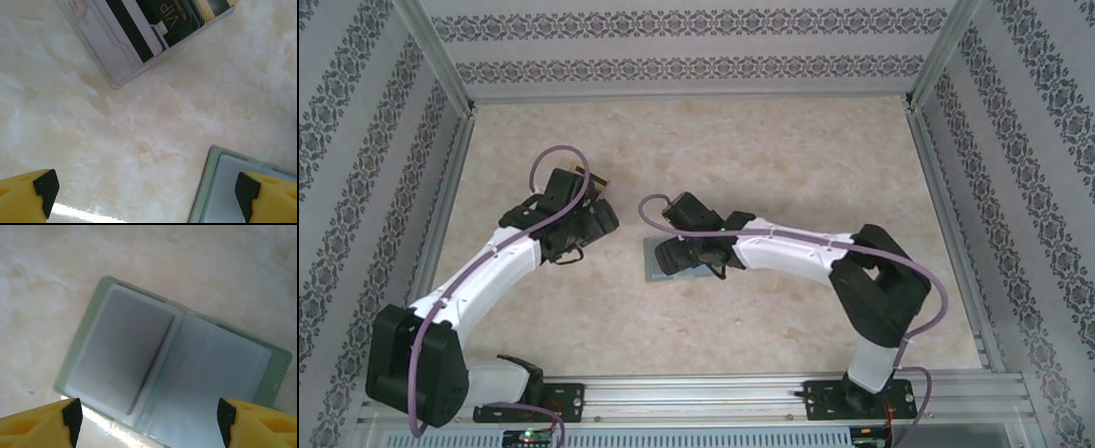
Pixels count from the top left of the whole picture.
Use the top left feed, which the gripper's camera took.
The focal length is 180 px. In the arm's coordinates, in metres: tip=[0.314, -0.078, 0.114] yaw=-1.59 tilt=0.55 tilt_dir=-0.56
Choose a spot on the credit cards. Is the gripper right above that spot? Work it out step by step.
Credit cards: pixel (179, 21)
Spot straight below the gripper: (116, 146)
Error right in the picture ≈ 0.041 m
Error up in the picture ≈ 0.111 m
Picture right, in the arm's axes = (cos(yaw), sin(yaw)) = (cos(-1.59), sin(-1.59)) = (-0.019, -1.000)
Picture up, in the arm's axes = (-sin(yaw), cos(yaw)) = (1.000, -0.019)
Move = error right × picture right + error up × picture up = 0.041 × (-0.019, -1.000) + 0.111 × (1.000, -0.019) = (0.110, -0.043) m
Goal = tip + move = (0.314, -0.078) + (0.110, -0.043) = (0.424, -0.121) m
Length of the move = √(0.110² + (-0.043)²) = 0.118 m
Lined up (within 0.02 m)? 0.118 ≥ 0.02, so no
